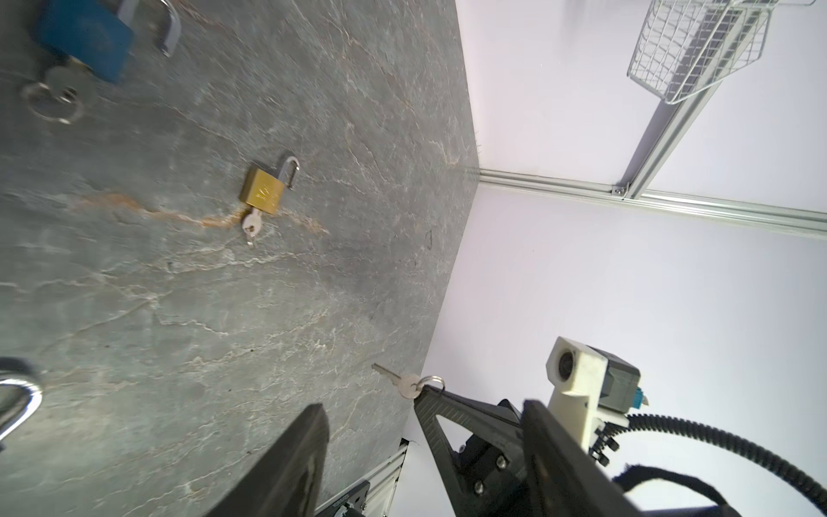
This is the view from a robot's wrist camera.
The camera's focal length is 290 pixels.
1. Using only one horizontal arrow key, which one, left or right, walks a crosshair from the blue padlock at column 79, row 29 onto the key at column 406, row 383?
right
2. To shift a zoomed-in viewing window from the blue padlock at column 79, row 29 over to the key at column 406, row 383, would the window move right or left?
right
